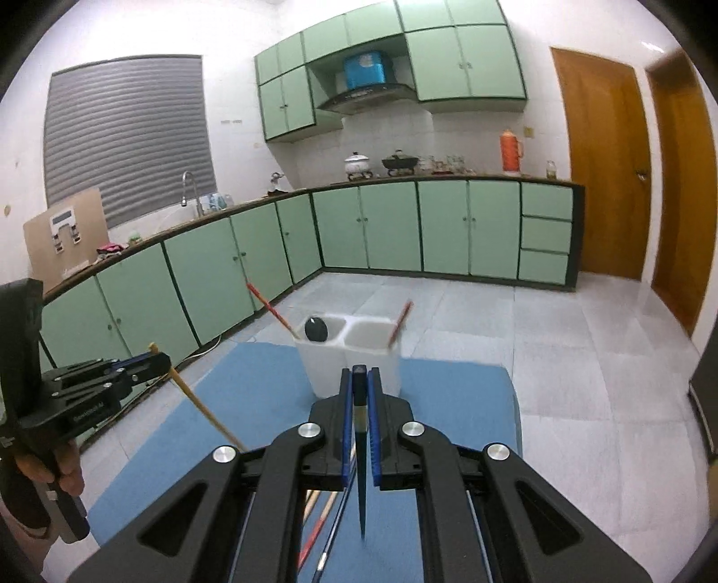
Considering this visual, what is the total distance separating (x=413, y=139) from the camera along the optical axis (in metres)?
2.107

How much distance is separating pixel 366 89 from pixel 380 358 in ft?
7.093

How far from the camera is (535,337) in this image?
1.248m

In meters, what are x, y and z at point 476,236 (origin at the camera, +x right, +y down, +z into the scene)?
(0.823, -0.485, 1.772)

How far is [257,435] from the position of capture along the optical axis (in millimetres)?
374

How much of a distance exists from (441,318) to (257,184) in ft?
6.746

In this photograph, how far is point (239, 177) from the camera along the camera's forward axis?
7.021ft

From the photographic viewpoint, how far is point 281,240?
201.5cm

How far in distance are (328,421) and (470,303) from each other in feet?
5.723

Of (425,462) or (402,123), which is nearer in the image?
(425,462)

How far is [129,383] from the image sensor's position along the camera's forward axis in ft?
0.469

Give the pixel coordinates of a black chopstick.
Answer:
(361, 467)

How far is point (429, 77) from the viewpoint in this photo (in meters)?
1.406

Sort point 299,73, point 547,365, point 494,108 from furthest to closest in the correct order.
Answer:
point 299,73 → point 494,108 → point 547,365

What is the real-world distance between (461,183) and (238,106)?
6.940 feet

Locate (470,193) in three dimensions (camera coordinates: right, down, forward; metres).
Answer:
(0.757, -0.756, 1.649)

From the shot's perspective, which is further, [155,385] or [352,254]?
[352,254]

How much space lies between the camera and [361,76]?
172.3 cm
